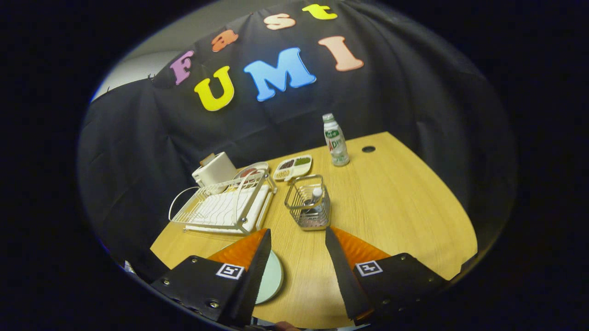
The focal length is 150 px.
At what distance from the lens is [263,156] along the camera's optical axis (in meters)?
0.909

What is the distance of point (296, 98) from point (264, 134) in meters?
0.299

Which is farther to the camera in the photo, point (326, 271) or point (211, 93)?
point (211, 93)

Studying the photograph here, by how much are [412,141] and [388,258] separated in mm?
909

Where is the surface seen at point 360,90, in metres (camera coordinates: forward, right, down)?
(0.630, 0.318, -0.482)

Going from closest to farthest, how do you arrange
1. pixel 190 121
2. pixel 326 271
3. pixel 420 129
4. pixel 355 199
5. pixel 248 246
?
pixel 248 246 → pixel 326 271 → pixel 355 199 → pixel 420 129 → pixel 190 121

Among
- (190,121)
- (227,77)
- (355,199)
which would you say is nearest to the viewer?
(355,199)

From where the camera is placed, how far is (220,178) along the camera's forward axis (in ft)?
2.143

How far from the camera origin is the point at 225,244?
1.115 feet

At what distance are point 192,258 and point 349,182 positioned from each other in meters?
0.435

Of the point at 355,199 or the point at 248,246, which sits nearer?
the point at 248,246

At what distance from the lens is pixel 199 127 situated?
2.682 feet

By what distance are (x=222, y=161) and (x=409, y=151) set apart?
0.841 m

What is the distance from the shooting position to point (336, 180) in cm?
46.7

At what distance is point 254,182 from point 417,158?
0.606 metres

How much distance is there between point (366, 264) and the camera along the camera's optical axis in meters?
0.068

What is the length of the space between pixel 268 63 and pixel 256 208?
0.817 metres

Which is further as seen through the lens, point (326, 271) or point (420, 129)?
point (420, 129)

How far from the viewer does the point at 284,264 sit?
0.804ft

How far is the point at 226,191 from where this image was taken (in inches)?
25.68

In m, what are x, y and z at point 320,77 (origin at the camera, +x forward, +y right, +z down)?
(0.626, 0.113, -0.559)

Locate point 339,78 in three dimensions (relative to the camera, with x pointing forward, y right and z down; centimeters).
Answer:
(61.4, 21.0, -54.6)

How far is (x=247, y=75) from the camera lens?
0.643 meters
